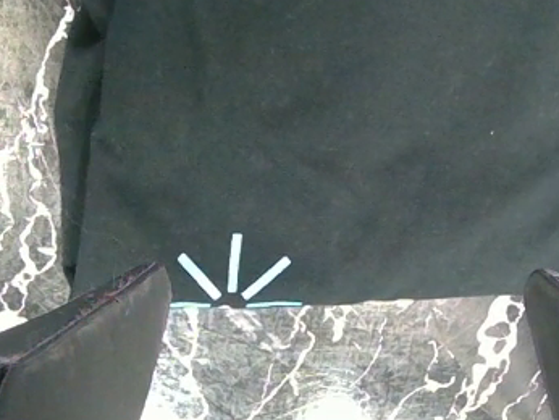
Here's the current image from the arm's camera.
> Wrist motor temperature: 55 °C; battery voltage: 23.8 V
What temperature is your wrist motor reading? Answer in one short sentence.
My wrist motor is reading 55 °C.
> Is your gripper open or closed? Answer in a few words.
It is open.
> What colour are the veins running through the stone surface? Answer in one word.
White
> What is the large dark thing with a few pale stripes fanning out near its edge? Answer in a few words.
A piece of dark cloth.
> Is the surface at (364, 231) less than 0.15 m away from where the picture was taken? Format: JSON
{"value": false}
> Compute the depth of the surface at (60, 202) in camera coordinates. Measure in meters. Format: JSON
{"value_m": 0.224}
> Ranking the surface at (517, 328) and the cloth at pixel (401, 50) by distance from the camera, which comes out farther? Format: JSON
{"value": "surface at (517, 328)"}
